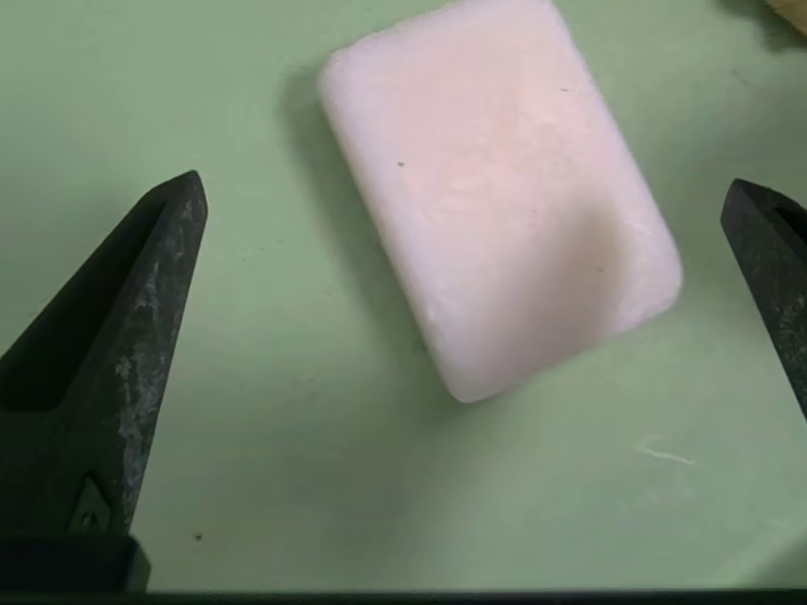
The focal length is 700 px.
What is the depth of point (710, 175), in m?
0.19
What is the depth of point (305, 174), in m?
0.18
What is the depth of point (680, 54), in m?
0.19
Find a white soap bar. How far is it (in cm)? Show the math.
Pixel: (527, 240)
Edge pixels: (426, 14), (577, 353)
Size in the image = sqrt((577 - 426)^2 + (353 - 14)^2) = 371 px
Actual size ≈ 8.3 cm
Depth = focal length * actual size / size in the image = 700 * 8.3 / 371 = 15.7 cm
